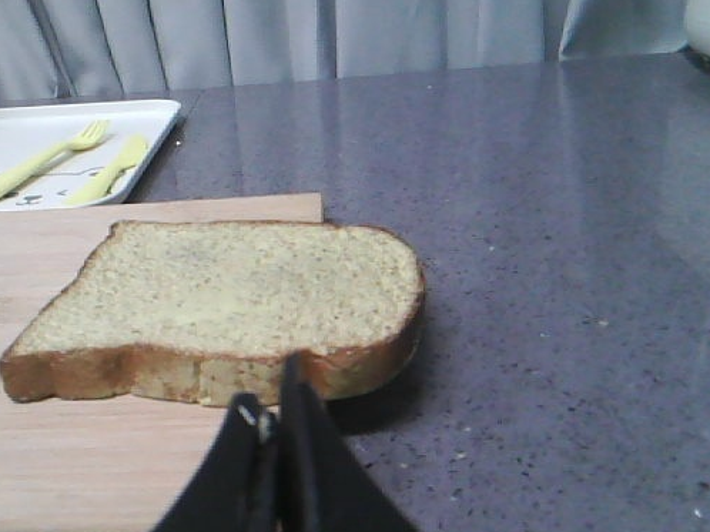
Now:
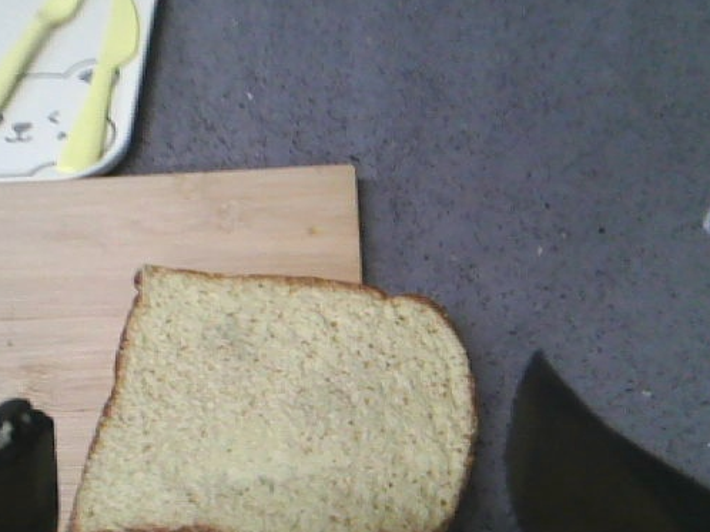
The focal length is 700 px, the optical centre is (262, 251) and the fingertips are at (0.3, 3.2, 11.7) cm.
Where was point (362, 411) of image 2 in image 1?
[313, 281]
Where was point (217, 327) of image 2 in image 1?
[181, 247]
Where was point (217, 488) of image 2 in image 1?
[163, 325]
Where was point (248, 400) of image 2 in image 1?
[203, 279]
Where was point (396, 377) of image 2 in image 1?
[347, 264]
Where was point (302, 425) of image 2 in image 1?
[253, 289]
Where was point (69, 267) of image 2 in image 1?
[51, 247]
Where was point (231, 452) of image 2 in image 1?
[181, 306]
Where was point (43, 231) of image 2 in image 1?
[34, 232]
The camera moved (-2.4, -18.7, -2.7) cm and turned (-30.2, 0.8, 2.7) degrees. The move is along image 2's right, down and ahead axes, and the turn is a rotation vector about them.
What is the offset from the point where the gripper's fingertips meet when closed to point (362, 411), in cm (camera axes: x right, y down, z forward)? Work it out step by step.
Match in image 1: (313, 281)
Lens distortion: small
With the camera's turn undone = (313, 281) rotated by (30.2, -0.8, -2.7) degrees = (301, -120)
Shift in y = -120 - 411 = -531 px
Pixels from centre = -120 - 251 = -371 px
Depth = (focal length * move down - pixels from centre * move ahead) / shift = (700 * (-18.7) - (-371) * (-2.7)) / (-531) = (-13090 - 1001.7) / (-531) = -14091.7 / (-531) = 26.5 cm
Right of the camera = (x - centre x) * depth / focal length = (362 - 262) * 26.5 / 700 = 3.8 cm
Down from the camera = (y - centre y) * depth / focal length = (411 - 251) * 26.5 / 700 = 6.1 cm
Offset = (right, down, depth) - fingertips = (3.8, 6.1, 26.5) - (0.3, 3.2, 11.7) = (3.5, 2.9, 14.8) cm
If I closed now, would that point be between the fingertips? no
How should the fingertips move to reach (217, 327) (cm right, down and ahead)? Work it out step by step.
Match in image 1: (181, 247)
Lens distortion: small
With the camera's turn undone = (181, 247) rotated by (30.2, -0.8, -2.7) degrees = (147, -157)
Shift in y = -157 - 327 = -484 px
Pixels from centre = -157 - 251 = -408 px
Depth = (focal length * move down - pixels from centre * move ahead) / shift = (700 * (-18.7) - (-408) * (-2.7)) / (-484) = (-13090 - 1101.6) / (-484) = -14191.6 / (-484) = 29.3 cm
Right of the camera = (x - centre x) * depth / focal length = (217 - 262) * 29.3 / 700 = -1.9 cm
Down from the camera = (y - centre y) * depth / focal length = (327 - 251) * 29.3 / 700 = 3.2 cm
Offset = (right, down, depth) - fingertips = (-1.9, 3.2, 29.3) - (0.3, 3.2, 11.7) = (-2.2, 0.0, 17.6) cm
If I closed now, would that point be between the fingertips? no
